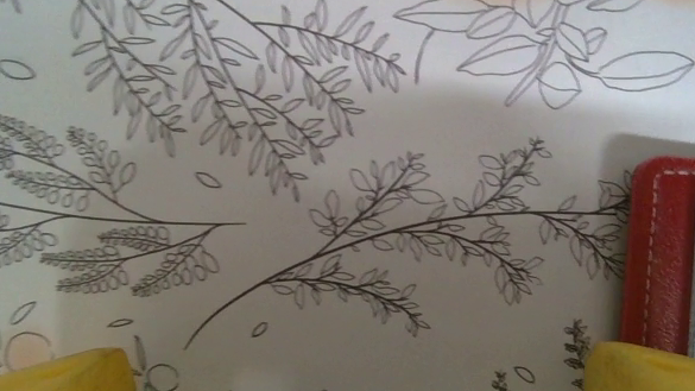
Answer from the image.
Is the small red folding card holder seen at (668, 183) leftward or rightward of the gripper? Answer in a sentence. I'm going with right.
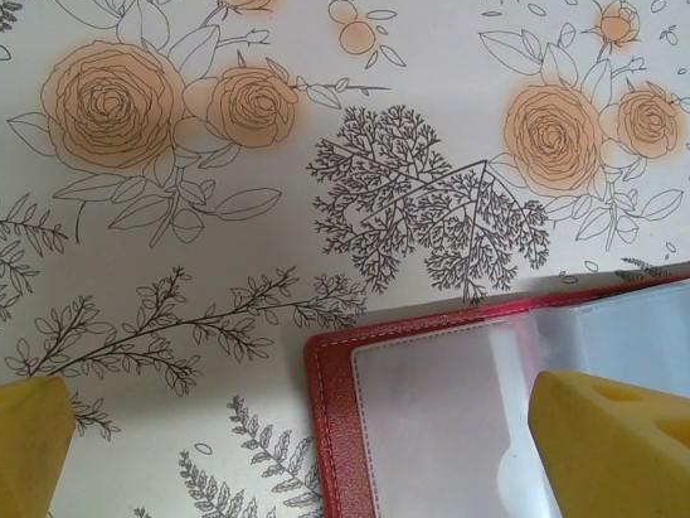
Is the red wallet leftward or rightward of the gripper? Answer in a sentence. I'm going with right.
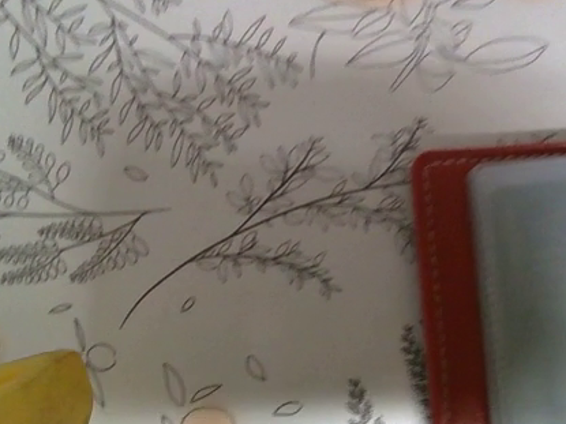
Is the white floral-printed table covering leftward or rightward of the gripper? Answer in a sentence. I'm going with left.
